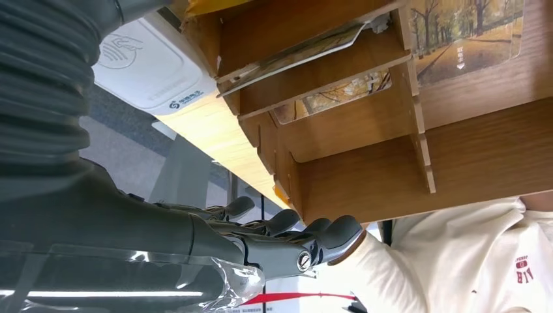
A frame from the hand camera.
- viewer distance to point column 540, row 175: 174 millimeters
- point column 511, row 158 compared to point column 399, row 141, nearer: Point column 511, row 158
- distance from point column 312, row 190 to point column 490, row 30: 159 millimeters
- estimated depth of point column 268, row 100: 169 millimeters
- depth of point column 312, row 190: 239 millimeters
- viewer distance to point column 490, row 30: 165 millimeters
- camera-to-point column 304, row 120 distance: 225 millimeters
